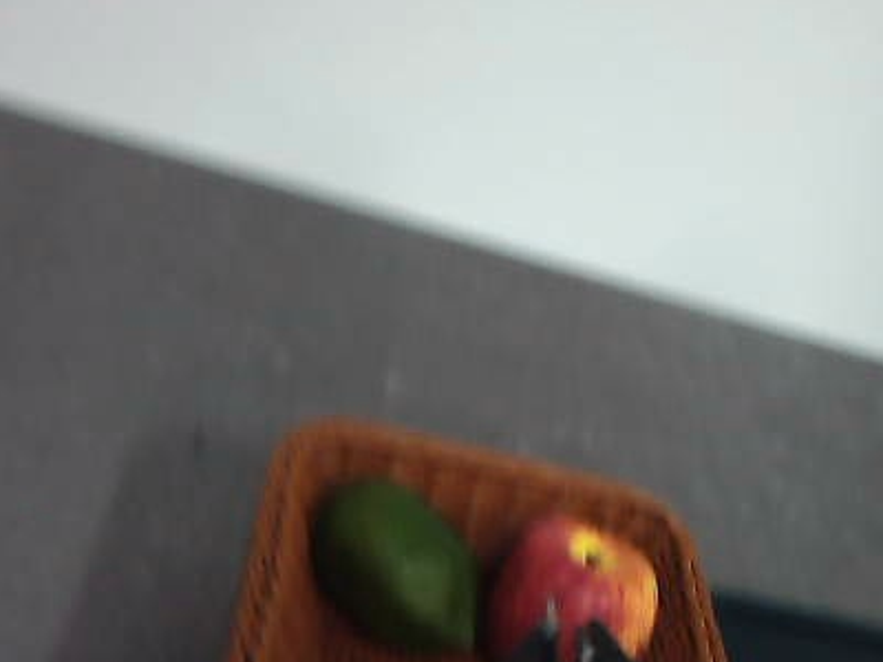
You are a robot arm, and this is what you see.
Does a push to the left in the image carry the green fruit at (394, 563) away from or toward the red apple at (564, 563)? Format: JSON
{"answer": "away from"}
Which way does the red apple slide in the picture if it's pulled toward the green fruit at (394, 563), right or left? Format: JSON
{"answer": "left"}
